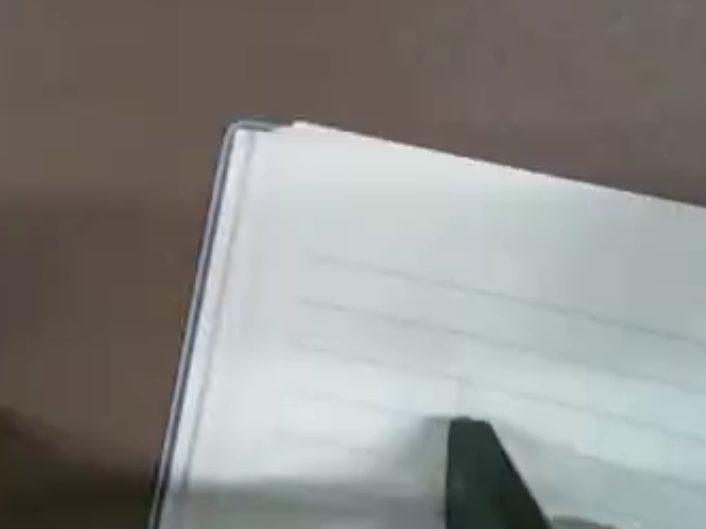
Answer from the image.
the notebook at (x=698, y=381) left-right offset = 3.4 inches to the right
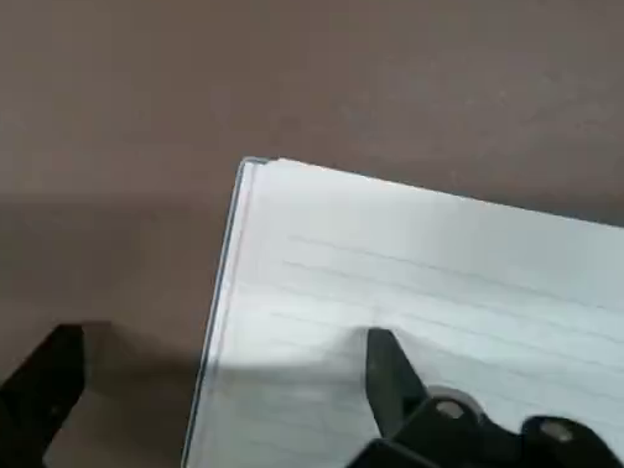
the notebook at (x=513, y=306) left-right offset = 3.4 inches to the right
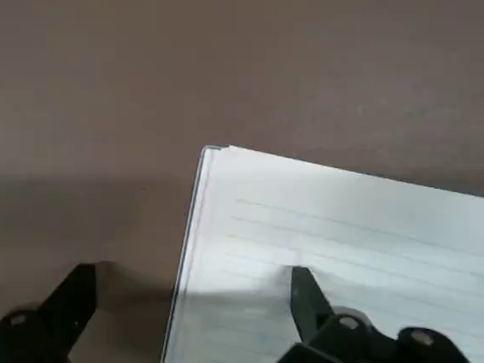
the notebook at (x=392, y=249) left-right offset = 3.3 inches to the right
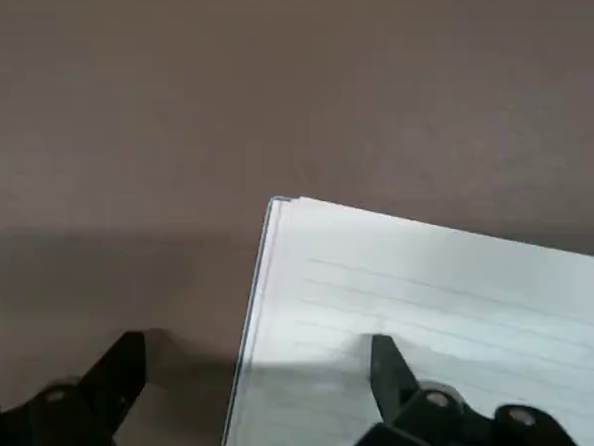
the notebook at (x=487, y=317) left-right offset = 3.4 inches to the right
